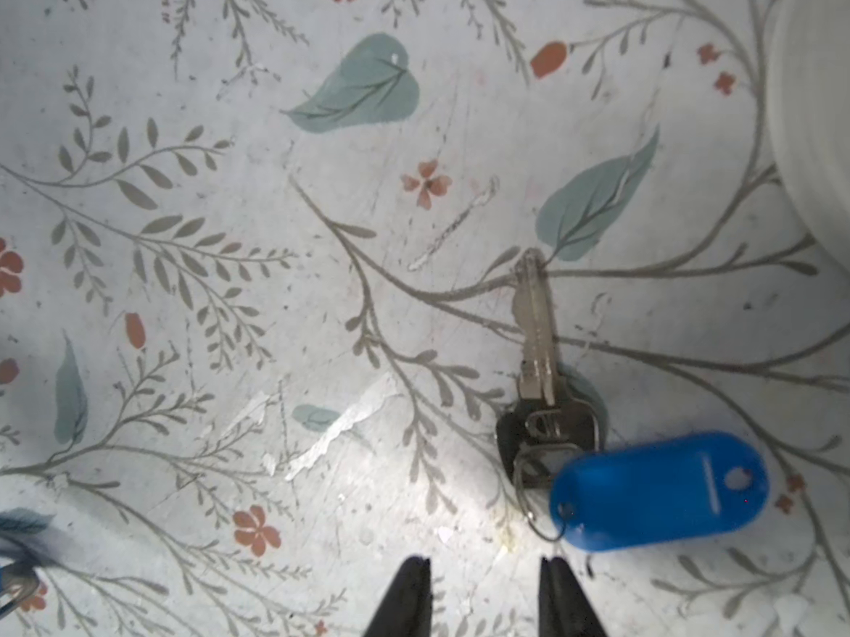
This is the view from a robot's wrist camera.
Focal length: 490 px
For the TCP to aim directly at the blue plastic-tagged key near (687, 487), the required in-plane correction is 0.047 m right and 0.004 m up.
The remaining forward travel before the fingers are even with the blue plastic-tagged key near (687, 487) is 0.019 m.
